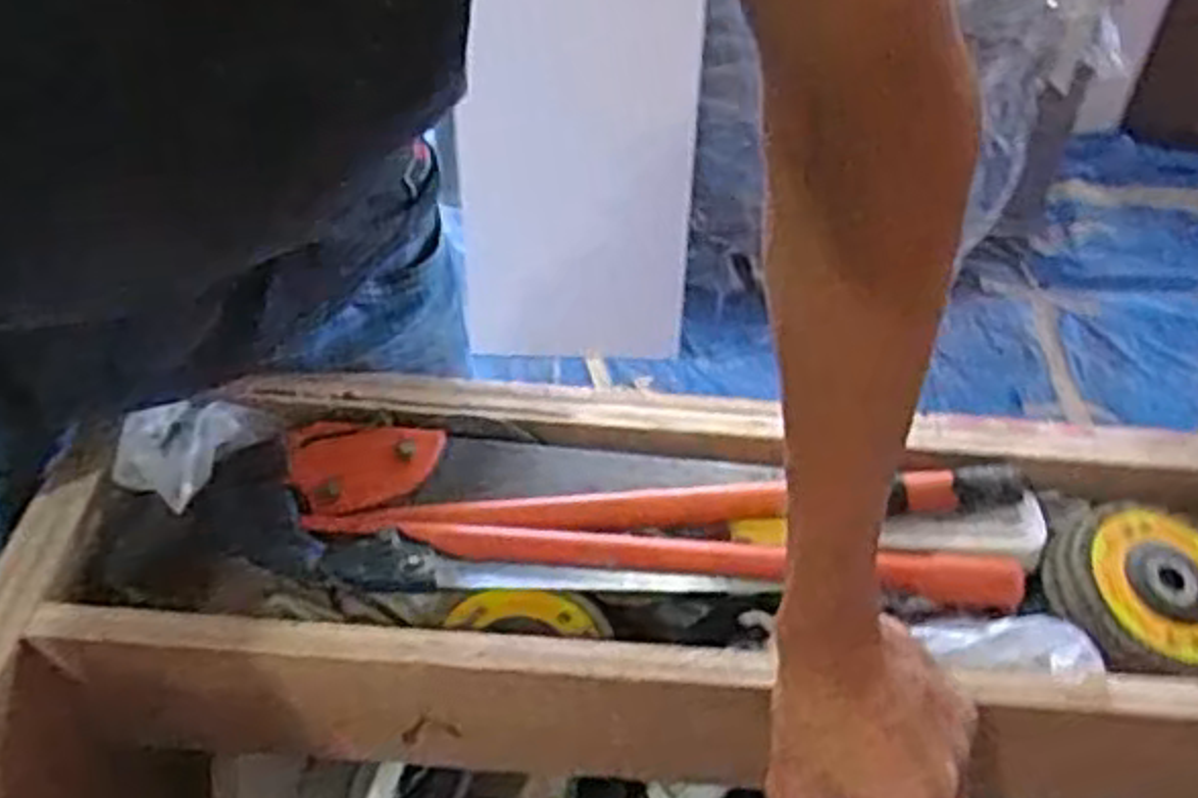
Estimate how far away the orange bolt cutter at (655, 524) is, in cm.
60.6
